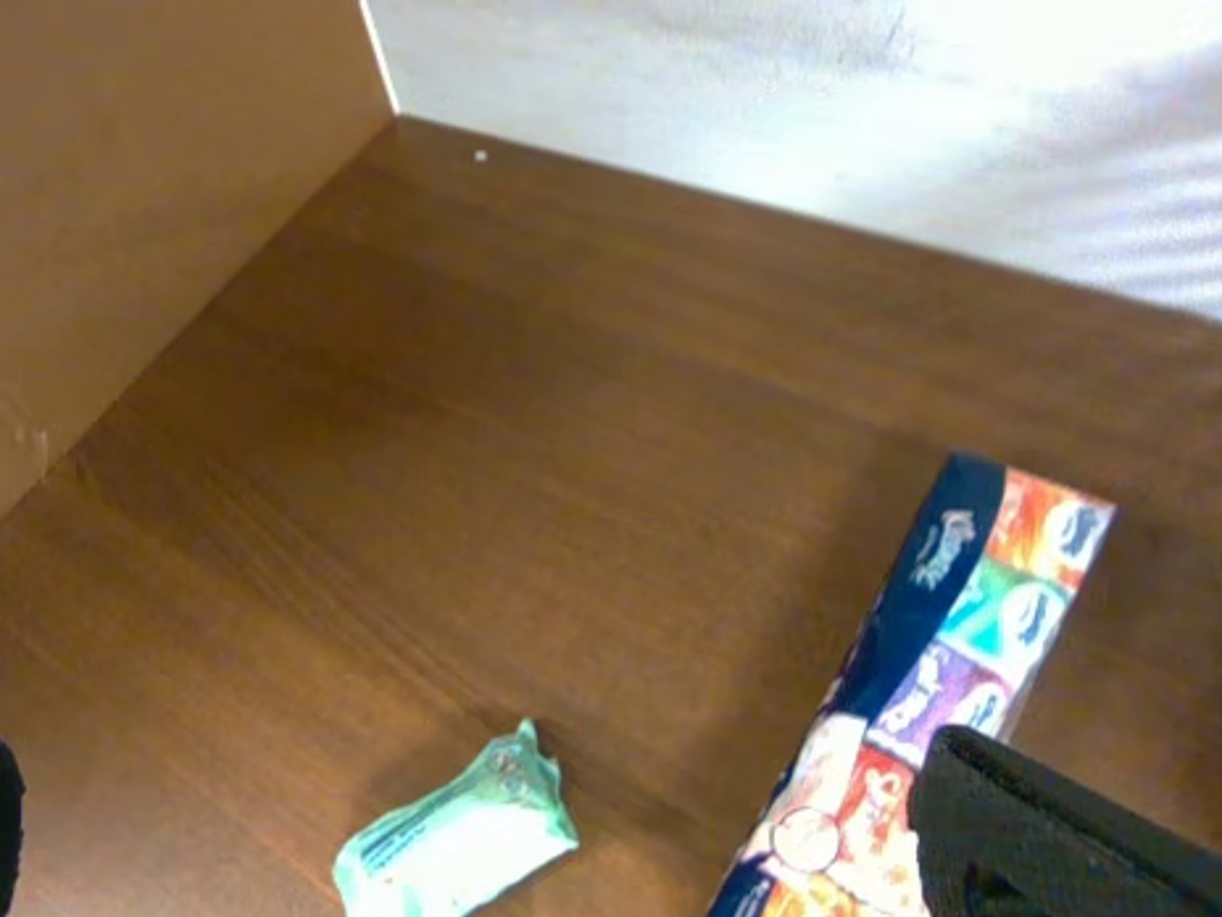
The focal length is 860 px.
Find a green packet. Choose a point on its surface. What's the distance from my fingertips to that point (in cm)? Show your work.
Where the fingertips would meet: pixel (491, 779), depth ~ 9.5 cm
Green packet: pixel (451, 841), depth ~ 37.8 cm
Forward = object depth - fingertip depth = 37.8 - 9.5 = 28.3 cm
Right of the fingertips ~ -2.0 cm
Down from the fingertips ~ 12.8 cm
Distance = sqrt(forward**2 + right**2 + down**2) = sqrt(28.3**2 + (-2.0)**2 + 12.8**2) = 31.1 cm
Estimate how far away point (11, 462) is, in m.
0.584
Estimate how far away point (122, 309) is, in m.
0.609
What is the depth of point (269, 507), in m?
0.555
